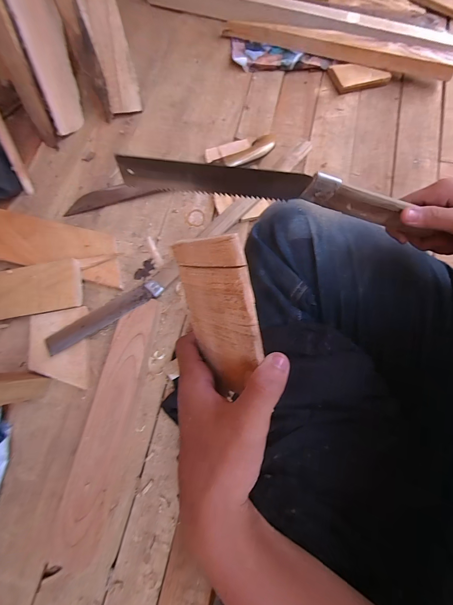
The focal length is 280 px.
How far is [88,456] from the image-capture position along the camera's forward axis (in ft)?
1.284

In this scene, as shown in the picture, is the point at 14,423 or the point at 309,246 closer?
the point at 309,246

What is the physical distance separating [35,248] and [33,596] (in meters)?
0.514

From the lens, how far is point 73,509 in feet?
1.229

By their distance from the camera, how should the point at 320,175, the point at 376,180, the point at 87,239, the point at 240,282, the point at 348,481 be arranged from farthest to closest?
the point at 376,180 > the point at 87,239 > the point at 348,481 > the point at 320,175 > the point at 240,282

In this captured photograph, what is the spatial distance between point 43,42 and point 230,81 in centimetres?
36.8

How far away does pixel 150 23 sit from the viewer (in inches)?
27.02

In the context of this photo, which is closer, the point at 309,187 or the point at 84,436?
the point at 309,187

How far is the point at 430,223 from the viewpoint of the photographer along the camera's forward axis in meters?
0.244

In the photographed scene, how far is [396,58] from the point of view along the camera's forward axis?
23.02 inches

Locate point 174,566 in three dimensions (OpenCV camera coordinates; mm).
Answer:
(-73, 369, 386)

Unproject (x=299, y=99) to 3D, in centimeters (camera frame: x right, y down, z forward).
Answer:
(16.5, -46.2, 62.6)

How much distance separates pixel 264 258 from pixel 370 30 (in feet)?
2.191

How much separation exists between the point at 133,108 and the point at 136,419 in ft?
2.082

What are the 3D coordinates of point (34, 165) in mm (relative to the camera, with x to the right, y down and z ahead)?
(-395, -281, 566)

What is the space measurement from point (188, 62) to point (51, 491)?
89.1cm

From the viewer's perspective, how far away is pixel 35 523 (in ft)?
1.286

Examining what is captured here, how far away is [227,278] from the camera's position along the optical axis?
0.162 meters

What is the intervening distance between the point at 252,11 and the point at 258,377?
2.831 ft

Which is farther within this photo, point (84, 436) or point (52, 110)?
point (52, 110)

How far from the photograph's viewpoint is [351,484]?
0.263m

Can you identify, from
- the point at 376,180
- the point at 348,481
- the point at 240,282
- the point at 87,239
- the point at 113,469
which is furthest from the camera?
the point at 376,180

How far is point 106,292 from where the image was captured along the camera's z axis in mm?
501
